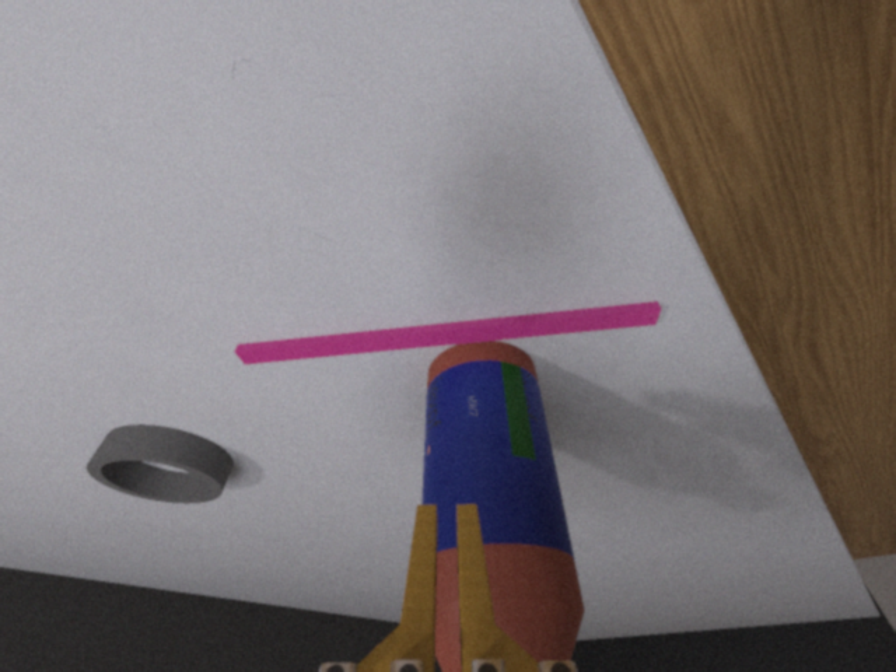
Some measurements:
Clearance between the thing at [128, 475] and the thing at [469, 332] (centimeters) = 11.9
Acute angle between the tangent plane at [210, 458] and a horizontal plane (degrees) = 90
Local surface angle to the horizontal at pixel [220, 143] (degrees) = 0
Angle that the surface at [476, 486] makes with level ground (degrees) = 90
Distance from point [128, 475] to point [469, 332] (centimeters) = 32.1
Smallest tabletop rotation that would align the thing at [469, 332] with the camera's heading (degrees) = 82
